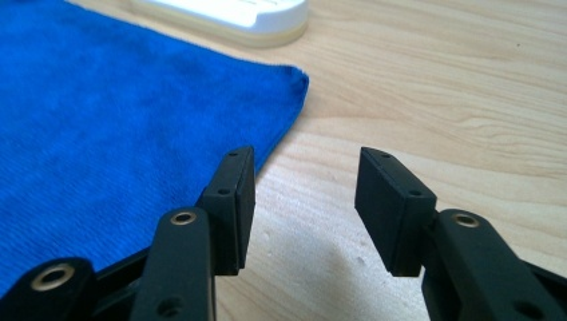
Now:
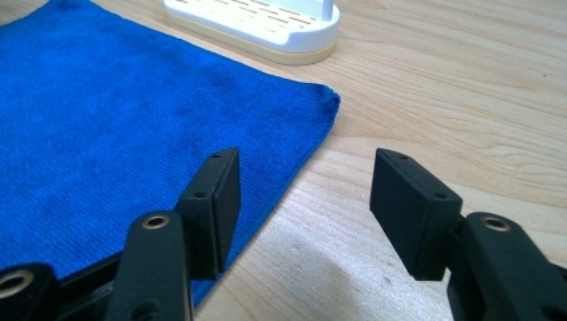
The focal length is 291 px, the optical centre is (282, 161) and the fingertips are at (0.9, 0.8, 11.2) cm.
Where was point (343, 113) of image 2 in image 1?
[314, 93]
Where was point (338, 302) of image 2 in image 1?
[311, 286]
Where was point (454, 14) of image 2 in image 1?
out of view
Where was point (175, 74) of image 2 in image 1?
[140, 63]
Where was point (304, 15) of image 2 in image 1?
out of view
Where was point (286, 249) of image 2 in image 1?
[257, 235]
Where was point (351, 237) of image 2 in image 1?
[323, 219]
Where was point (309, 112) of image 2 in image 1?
[279, 95]
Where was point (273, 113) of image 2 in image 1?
[243, 97]
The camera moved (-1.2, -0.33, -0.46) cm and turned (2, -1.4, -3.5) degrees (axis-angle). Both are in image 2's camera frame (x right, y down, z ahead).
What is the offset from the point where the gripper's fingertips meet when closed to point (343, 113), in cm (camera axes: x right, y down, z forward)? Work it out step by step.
Match in image 1: (314, 93)
Lens distortion: small
Without the rotation = (314, 93) rotated by (-2, 1.4, 3.5) degrees = (325, 106)
Disparity in x = 325 - 343 = -18 px
Pixels from centre = 325 - 282 = 43 px
Depth = (focal length × move right - pixels from centre × move ahead) / disparity = (291 × (-1.2) - 43 × (-0.46)) / (-18) = (-349.2 - (-19.78)) / (-18) = -329.42 / (-18) = 18.3 cm
Right of the camera = (x - centre x) × depth / focal length = (343 - 282) × 18.3 / 291 = 3.8 cm
Down from the camera = (y - centre y) × depth / focal length = (113 - 161) × 18.3 / 291 = -3.0 cm
Offset = (right, down, depth) - fingertips = (3.8, -3.0, 18.3) - (0.9, 0.8, 11.2) = (2.9, -3.8, 7.1) cm
Is that point where the fingertips would close? no
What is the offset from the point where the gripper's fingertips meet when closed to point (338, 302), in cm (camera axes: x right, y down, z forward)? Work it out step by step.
Match in image 1: (311, 286)
Lens distortion: small
Without the rotation = (311, 286) rotated by (-2, 1.4, 3.5) degrees = (311, 300)
Disparity in x = 311 - 338 = -27 px
Pixels from centre = 311 - 282 = 29 px
Depth = (focal length × move right - pixels from centre × move ahead) / disparity = (291 × (-1.2) - 29 × (-0.46)) / (-27) = (-349.2 - (-13.34)) / (-27) = -335.86 / (-27) = 12.4 cm
Right of the camera = (x - centre x) × depth / focal length = (338 - 282) × 12.4 / 291 = 2.4 cm
Down from the camera = (y - centre y) × depth / focal length = (302 - 161) × 12.4 / 291 = 6.0 cm
Offset = (right, down, depth) - fingertips = (2.4, 6.0, 12.4) - (0.9, 0.8, 11.2) = (1.5, 5.2, 1.2) cm
Is that point where the fingertips would close? no
